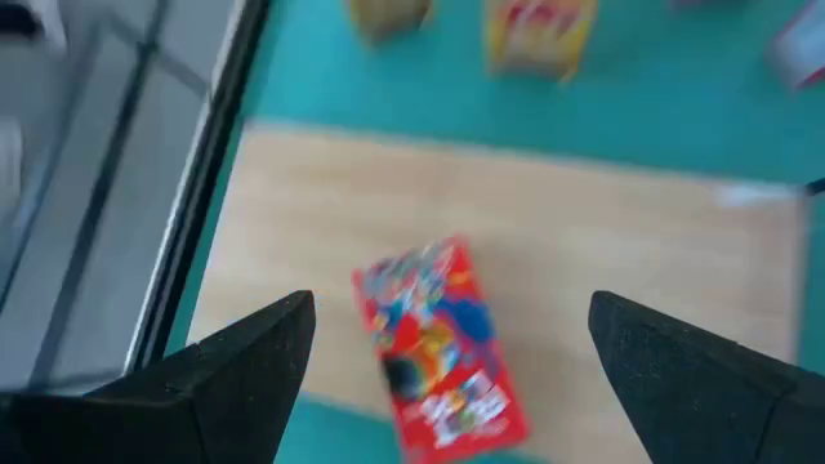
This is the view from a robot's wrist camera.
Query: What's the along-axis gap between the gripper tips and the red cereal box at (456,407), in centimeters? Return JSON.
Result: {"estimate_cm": 9.3}
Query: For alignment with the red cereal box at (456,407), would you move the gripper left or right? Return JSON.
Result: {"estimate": "right"}
